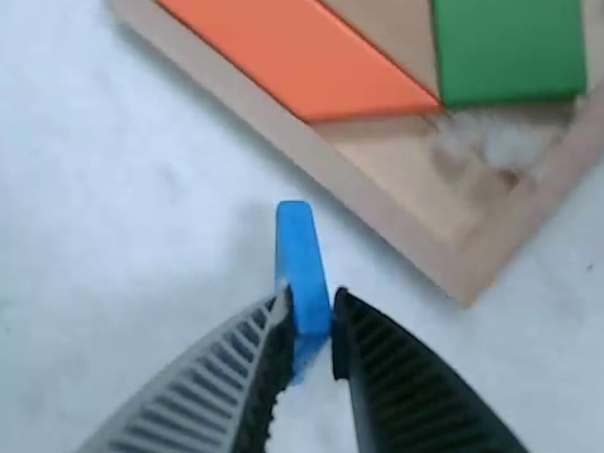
[request] Tell me the distance from the camera to the surface at <443, 353>. In inches, please.
[reply] 5.9
[request] What's the z-distance of the surface at <274, 99> from the camera? In inches, please.
[reply] 5.6
[request] How far into the scene is the surface at <142, 378>, counting from the camera? In inches, please.
[reply] 6.3
[request] i need the depth for the surface at <307, 60>
In inches, please.
[reply] 5.5
[request] how far apart the surface at <269, 146> and the surface at <443, 353>
In inches, please.
[reply] 2.8
